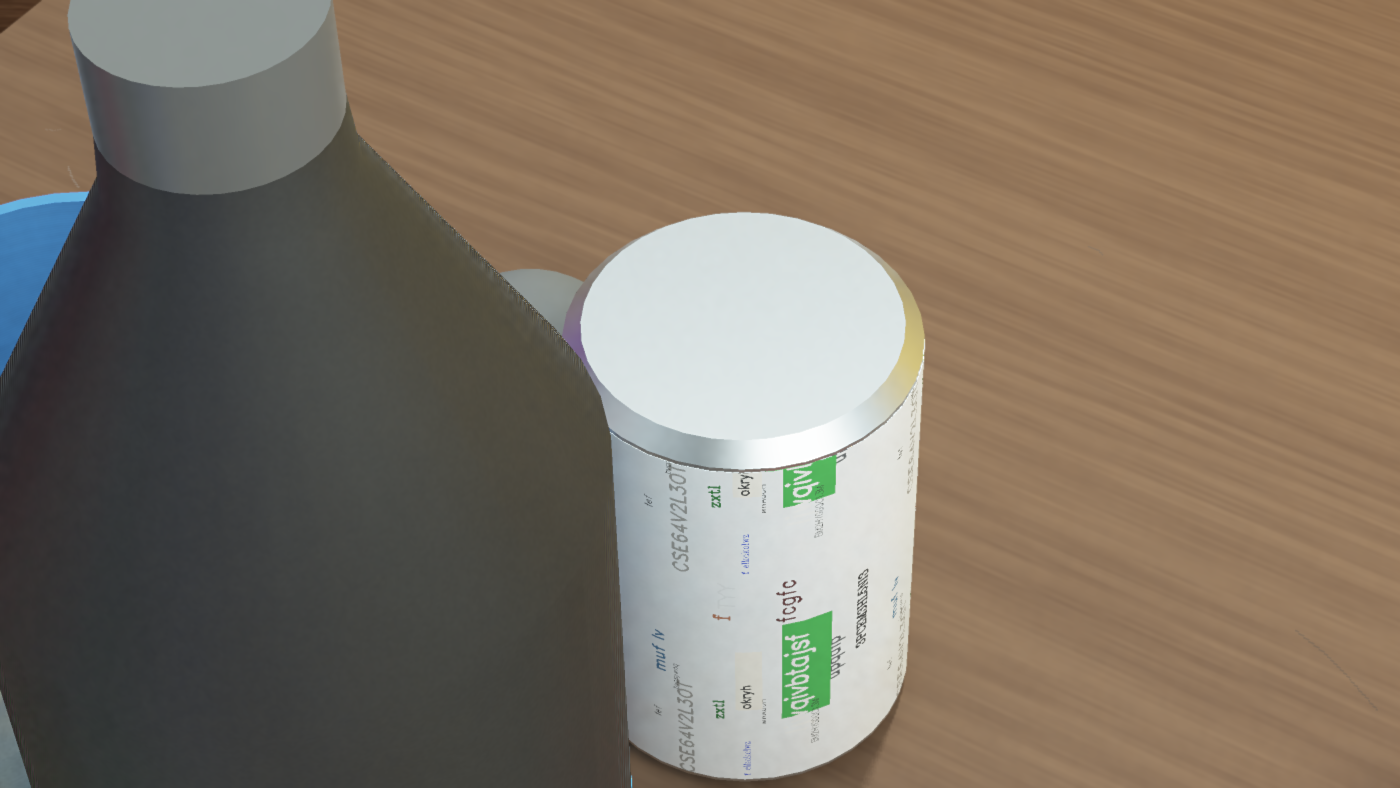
Q: In this photo, does the can at [757, 486] lie less than 200 mm from the point the shot was taken from?
A: no
Q: How far would I have to move to get from the spot at [437, 440] to the can at [757, 486] in a straight line? Report lengths in mm. Just the number.
A: 210
Q: Work out how far the spot at [642, 429] is from the camera's viewpoint. Report lengths in mm. Just the number.
A: 552
Q: Depth check: is the spot at [390, 56] in front of the spot at [530, 461] from the camera's point of view?
A: no
